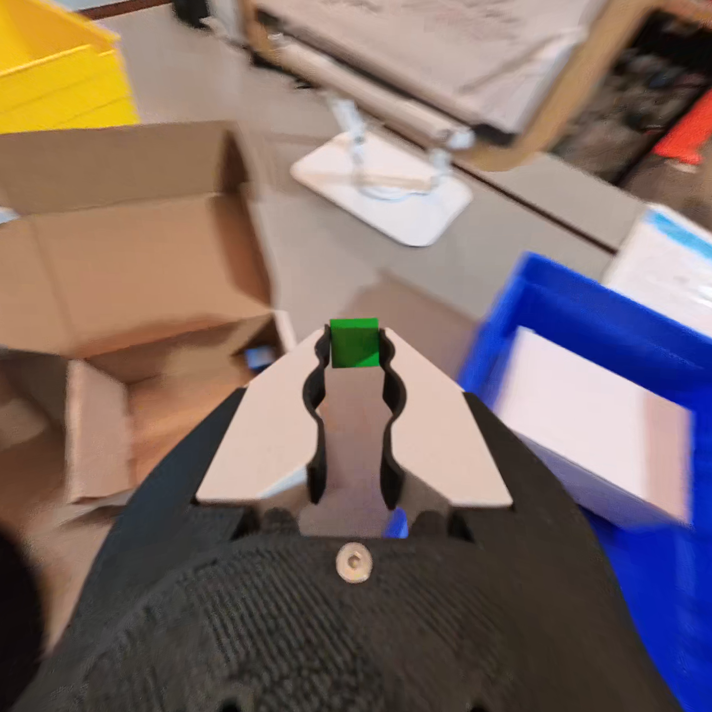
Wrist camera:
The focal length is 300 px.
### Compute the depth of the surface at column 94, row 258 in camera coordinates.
21.8 cm

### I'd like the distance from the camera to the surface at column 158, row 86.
47.5 cm

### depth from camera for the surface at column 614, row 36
20.6 cm

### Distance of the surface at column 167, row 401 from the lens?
26.7 cm

